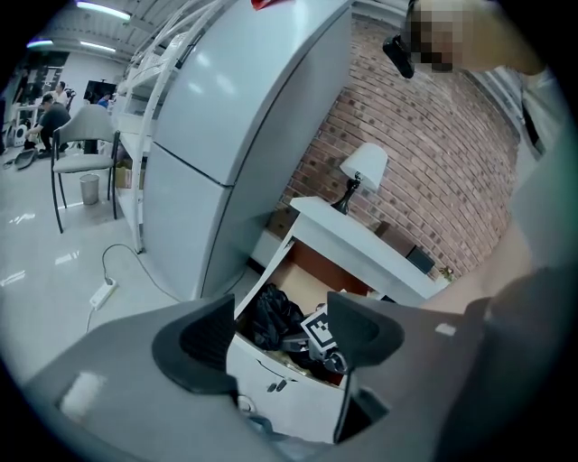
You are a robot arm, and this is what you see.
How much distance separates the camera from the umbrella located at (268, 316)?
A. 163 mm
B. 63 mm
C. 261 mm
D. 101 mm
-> C
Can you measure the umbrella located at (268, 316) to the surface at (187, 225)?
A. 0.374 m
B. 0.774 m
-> A
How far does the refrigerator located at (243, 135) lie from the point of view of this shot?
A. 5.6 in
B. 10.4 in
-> B
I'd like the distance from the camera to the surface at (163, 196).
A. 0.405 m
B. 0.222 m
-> A
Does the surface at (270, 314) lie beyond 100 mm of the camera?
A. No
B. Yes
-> B
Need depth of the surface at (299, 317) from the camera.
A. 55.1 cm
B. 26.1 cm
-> B
